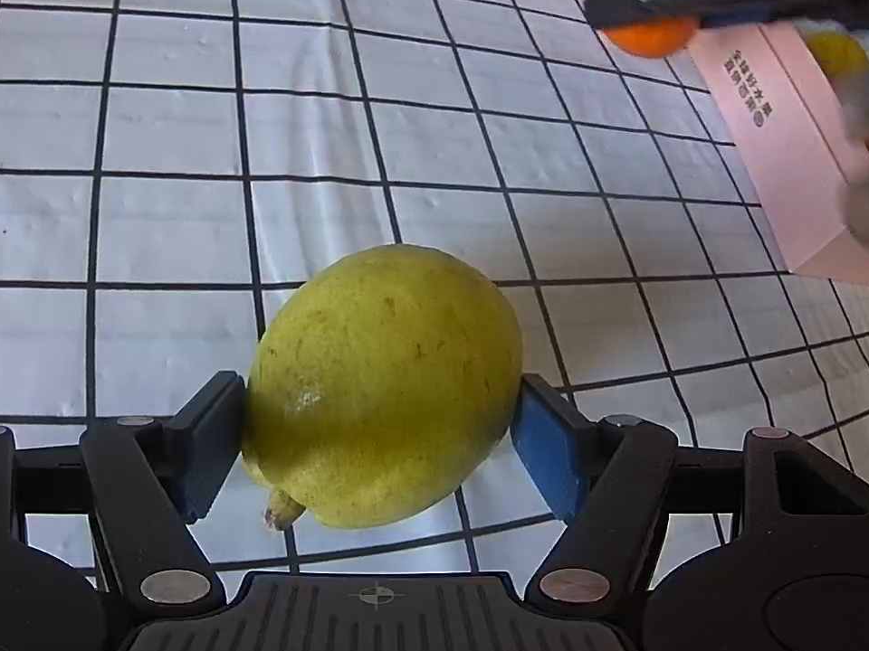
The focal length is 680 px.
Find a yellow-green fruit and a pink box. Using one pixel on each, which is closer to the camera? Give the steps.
Yellow-green fruit: pixel (384, 374), depth ≈ 11.8 cm
Pink box: pixel (787, 126), depth ≈ 28.6 cm
Comparison: 11.8 < 28.6
Closer to the camera: yellow-green fruit
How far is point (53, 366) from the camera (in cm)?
16.1
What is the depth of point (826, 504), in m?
0.07
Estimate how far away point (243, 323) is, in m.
0.19
